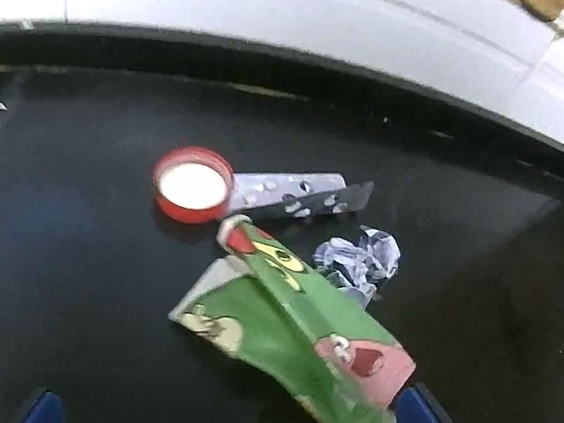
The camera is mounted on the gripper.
(1) If this photo were rotated a quarter turn clockwise, would the red cap at (193, 184) end up below or above the crumpled paper ball?
Solution: above
(2) Imagine showing someone this image flipped left-to-right; which object would they see farther left, the crumpled paper ball or the red cap at (193, 184)?
Solution: the crumpled paper ball
